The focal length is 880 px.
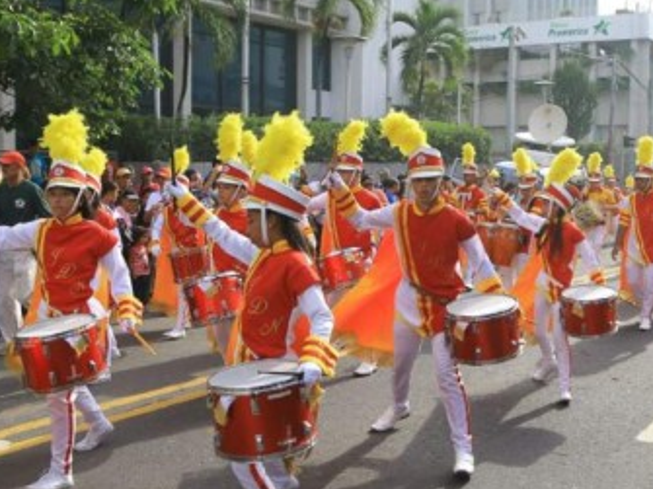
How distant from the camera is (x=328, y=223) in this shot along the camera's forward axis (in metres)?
9.56

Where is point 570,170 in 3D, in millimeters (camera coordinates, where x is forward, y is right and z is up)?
(7604, 2130, 647)

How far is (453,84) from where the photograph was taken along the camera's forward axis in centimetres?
3579

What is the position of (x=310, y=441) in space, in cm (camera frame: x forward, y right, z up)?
(407, -7, -90)

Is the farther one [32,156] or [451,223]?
[32,156]

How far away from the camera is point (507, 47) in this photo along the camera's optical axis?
220 ft

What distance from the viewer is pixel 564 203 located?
7642mm

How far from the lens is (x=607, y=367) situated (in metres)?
8.59

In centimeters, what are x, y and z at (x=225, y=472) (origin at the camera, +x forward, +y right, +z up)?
(562, -64, -144)

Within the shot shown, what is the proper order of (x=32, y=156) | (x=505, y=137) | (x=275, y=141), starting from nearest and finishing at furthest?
1. (x=275, y=141)
2. (x=32, y=156)
3. (x=505, y=137)

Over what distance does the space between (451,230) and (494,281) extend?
1.45ft

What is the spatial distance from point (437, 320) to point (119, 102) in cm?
817

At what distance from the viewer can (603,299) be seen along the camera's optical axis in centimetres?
690

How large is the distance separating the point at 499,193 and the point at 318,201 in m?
2.53

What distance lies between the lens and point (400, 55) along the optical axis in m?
37.0

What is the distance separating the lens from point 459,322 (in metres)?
5.36

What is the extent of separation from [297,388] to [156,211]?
6635mm

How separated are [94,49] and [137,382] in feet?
19.3

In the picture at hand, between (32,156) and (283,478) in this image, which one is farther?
(32,156)

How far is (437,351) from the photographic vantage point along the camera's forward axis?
18.6 ft

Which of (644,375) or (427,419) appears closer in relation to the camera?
(427,419)

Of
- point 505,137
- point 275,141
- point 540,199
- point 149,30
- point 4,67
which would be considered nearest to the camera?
point 275,141

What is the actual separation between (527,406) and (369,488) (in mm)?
2303
